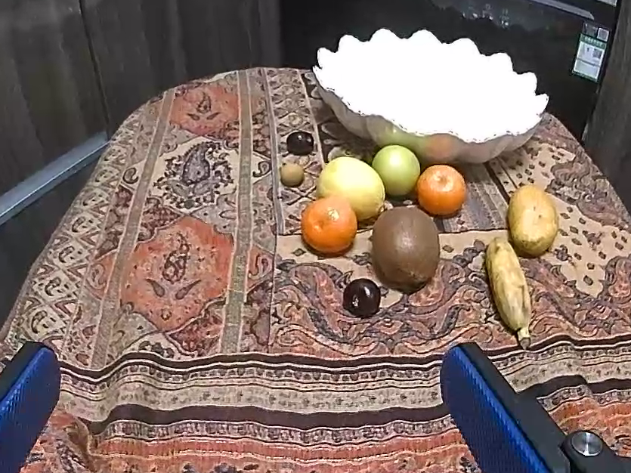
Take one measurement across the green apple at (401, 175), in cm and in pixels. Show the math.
True span ≈ 5.2 cm
Opposite edges: (386, 146), (411, 194)
Span in the image = √((411 - 386)² + (194 - 146)²) = 54 px
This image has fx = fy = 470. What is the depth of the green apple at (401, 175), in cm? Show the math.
Distance = focal length · true span / span in the image = 470 · 5.2 / 54 = 45.3 cm
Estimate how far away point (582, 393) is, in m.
0.236
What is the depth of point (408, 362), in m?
0.298
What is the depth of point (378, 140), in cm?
45.3
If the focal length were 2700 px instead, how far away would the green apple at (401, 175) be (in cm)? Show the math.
Distance = focal length · true span / span in the image = 2700 · 5.2 / 54 = 260.0 cm
